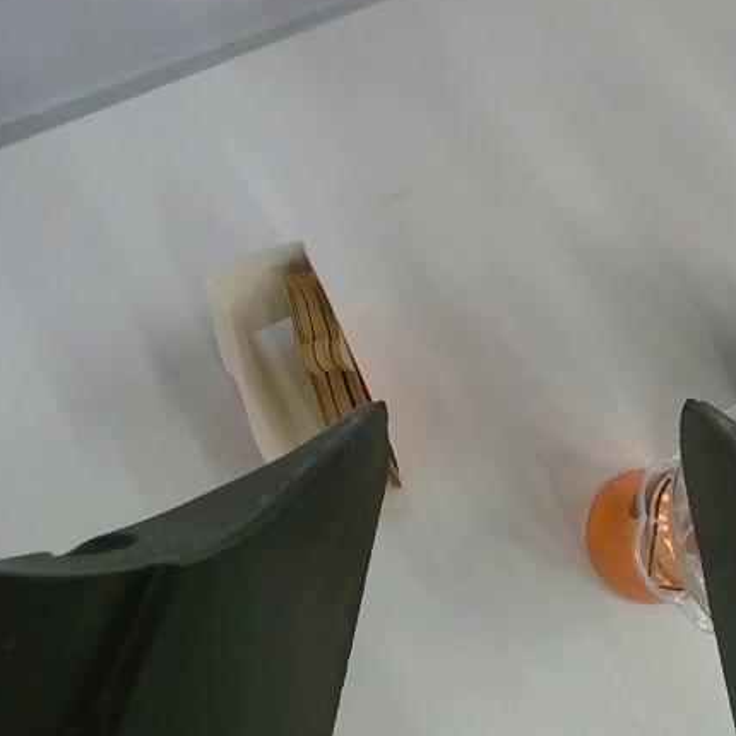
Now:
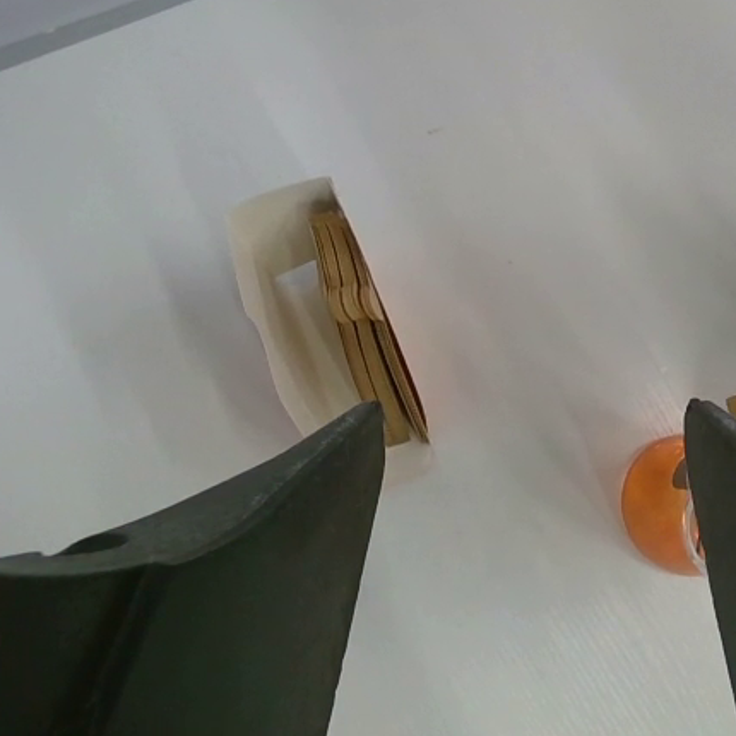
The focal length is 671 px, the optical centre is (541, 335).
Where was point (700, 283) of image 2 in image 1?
[653, 327]
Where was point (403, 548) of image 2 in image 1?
[377, 589]
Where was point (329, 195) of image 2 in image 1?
[302, 258]
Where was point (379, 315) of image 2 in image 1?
[349, 366]
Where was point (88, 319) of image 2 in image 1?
[73, 379]
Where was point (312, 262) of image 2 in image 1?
[287, 319]
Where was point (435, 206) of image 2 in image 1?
[403, 263]
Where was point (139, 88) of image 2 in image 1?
[124, 162]
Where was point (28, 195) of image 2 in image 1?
[16, 265]
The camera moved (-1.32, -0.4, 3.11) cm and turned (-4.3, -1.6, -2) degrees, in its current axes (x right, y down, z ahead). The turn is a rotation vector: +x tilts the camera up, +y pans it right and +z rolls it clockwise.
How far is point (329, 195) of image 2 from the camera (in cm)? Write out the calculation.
In image 1: (302, 258)
Lens distortion: small
Corrected for the turn = (302, 258) rotated by (4.3, 1.6, 2) degrees = (324, 199)
Parallax in x = 324 - 329 = -5 px, too small to triangulate
Depth by eye: about 34.4 cm
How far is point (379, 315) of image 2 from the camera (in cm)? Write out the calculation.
In image 1: (349, 366)
Lens distortion: small
Corrected for the turn = (349, 366) rotated by (4.3, 1.6, 2) degrees = (369, 309)
Parallax in x = 369 - 379 = -10 px
Pixels from centre = 369 - 541 = -172 px
Depth = (focal length * move right - pixels from centre * move ahead) / parallax = (671 * (-1.32) - (-172) * 3.11) / (-10) = (-885.72 - (-534.92)) / (-10) = -350.8 / (-10) = 35.1 cm
